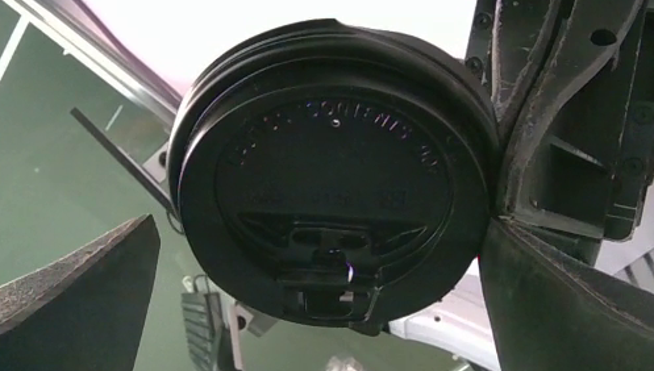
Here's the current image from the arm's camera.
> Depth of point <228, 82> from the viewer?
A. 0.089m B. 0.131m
B. 0.131m
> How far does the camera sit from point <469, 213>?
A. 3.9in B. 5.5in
B. 5.5in
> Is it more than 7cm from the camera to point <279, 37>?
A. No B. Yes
B. Yes
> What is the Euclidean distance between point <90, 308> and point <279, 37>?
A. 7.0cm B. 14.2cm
A. 7.0cm
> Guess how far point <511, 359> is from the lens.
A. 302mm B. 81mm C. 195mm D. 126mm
D. 126mm
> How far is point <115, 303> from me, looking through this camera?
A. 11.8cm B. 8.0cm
A. 11.8cm
